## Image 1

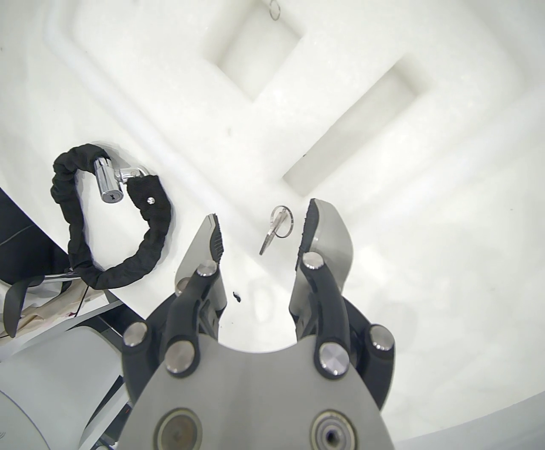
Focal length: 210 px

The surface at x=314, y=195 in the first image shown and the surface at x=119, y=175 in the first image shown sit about 19.6 centimetres from each other.
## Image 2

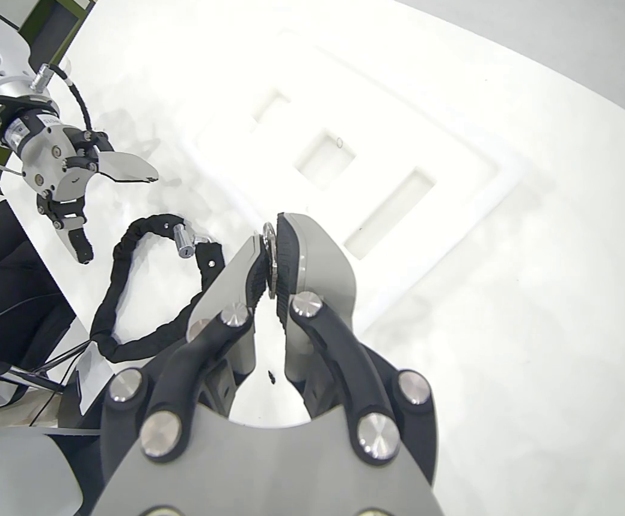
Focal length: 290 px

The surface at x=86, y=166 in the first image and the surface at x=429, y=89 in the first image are 31.8 centimetres apart.
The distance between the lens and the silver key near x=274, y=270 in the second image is 12.2 centimetres.
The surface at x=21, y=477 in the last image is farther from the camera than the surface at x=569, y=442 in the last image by 8.1 centimetres.
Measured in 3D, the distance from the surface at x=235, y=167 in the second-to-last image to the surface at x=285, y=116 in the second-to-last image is 5.0 centimetres.
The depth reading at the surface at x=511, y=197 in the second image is 27.7 centimetres.
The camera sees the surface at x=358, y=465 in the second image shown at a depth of 5.8 centimetres.
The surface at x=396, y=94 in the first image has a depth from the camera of 11.0 centimetres.
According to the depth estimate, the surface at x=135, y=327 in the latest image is 38.6 centimetres from the camera.
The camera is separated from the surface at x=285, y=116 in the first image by 13.1 centimetres.
